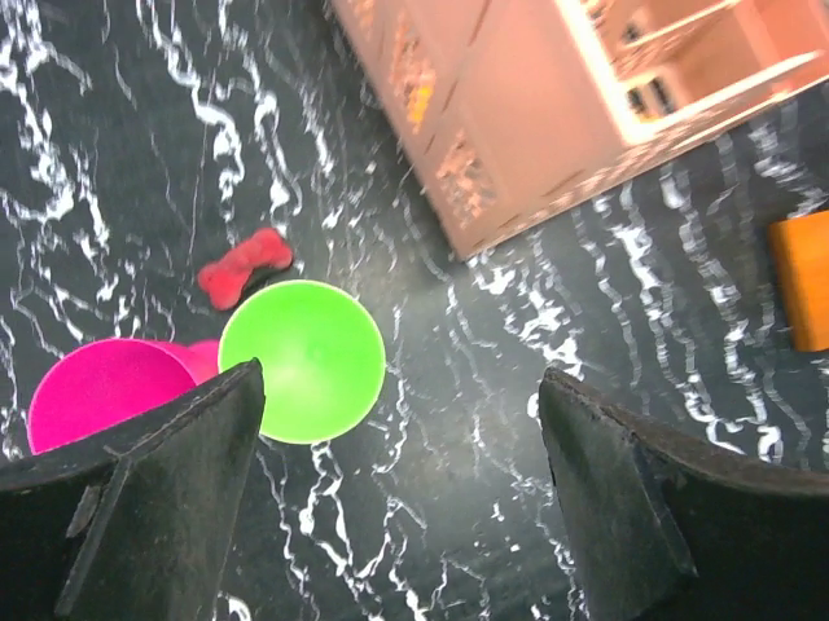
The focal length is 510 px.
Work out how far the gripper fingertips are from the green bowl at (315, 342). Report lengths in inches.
5.0 in

